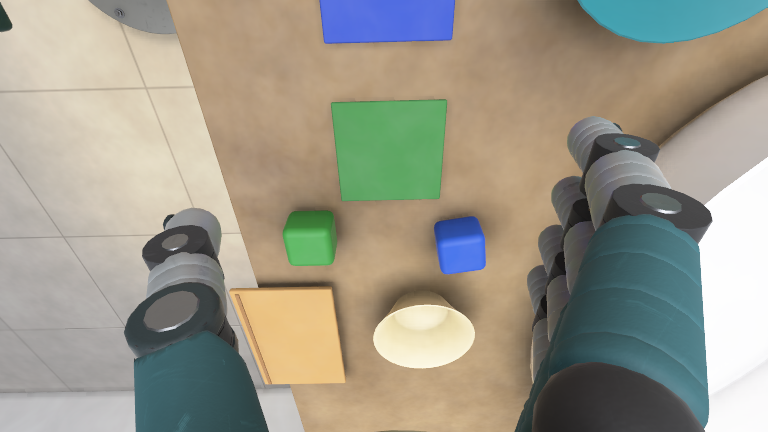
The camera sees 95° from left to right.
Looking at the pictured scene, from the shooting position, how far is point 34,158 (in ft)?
4.234

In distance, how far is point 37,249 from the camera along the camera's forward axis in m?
1.536

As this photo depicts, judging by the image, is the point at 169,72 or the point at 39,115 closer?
the point at 169,72

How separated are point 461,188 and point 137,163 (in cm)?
136.3

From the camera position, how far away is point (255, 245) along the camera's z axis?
0.432 meters

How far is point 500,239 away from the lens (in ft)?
1.406

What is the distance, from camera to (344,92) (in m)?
0.328

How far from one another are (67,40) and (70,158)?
43.4 centimetres

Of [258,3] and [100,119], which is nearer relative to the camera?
[258,3]

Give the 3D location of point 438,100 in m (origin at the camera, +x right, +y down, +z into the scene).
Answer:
(0.051, -0.108, 0.330)

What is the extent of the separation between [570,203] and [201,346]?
0.121 meters

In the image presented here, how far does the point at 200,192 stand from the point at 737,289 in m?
1.503

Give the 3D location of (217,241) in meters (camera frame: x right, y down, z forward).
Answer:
(-0.064, 0.010, 0.135)

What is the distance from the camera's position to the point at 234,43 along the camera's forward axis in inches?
11.98

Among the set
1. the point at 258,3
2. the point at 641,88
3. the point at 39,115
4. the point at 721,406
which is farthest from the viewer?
the point at 39,115

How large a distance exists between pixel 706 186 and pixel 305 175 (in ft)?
1.166

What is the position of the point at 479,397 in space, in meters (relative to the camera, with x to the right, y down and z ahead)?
(0.172, 0.327, 0.636)

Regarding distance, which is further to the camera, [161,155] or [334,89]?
[161,155]

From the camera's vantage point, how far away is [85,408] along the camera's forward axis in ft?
6.890

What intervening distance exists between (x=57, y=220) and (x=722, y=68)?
2.002 m

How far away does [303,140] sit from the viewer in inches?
13.98

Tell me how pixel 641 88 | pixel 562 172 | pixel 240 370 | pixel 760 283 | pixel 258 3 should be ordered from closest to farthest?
pixel 240 370, pixel 258 3, pixel 641 88, pixel 562 172, pixel 760 283

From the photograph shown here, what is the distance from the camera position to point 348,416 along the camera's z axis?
0.673m
